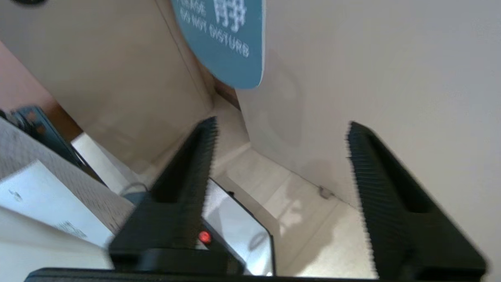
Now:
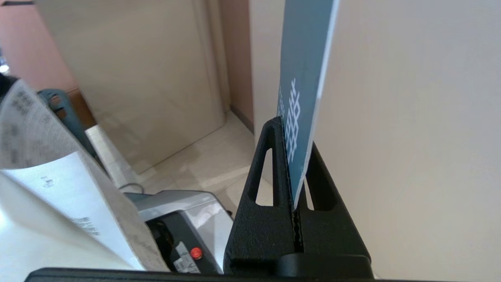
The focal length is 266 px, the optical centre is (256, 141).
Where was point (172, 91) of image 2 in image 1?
[152, 85]
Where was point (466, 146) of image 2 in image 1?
[439, 81]
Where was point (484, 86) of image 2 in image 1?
[444, 14]
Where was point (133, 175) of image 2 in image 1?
[134, 176]
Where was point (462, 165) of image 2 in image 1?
[440, 100]
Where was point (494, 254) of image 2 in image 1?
[485, 182]
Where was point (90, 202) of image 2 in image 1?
[69, 207]
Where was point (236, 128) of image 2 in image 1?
[224, 110]
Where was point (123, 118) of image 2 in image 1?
[109, 121]
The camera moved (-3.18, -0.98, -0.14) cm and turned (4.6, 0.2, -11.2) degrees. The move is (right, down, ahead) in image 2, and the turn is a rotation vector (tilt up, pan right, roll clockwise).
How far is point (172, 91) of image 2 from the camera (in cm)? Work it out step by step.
In image 1: (152, 85)
Lens distortion: small
Without the rotation = (152, 85) rotated by (-4.6, -0.2, 11.2) degrees = (163, 88)
Shift in x = 163 − 172 = -9 px, too small to triangulate
Estimated depth ≈ 90.8 cm
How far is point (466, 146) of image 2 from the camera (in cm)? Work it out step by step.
In image 1: (439, 81)
Lens distortion: small
Without the rotation = (439, 81) rotated by (-4.6, -0.2, 11.2) degrees = (442, 139)
Shift in x = 442 − 466 = -24 px
Pixels from centre = 442 − 256 = 186 px
Depth = (focal length × move right − pixels from centre × move ahead) / shift = (266 × (-3.18) − 186 × (-0.14)) / (-24) = (-845.88 − (-26.04)) / (-24) = -819.84 / (-24) = 34.2 cm
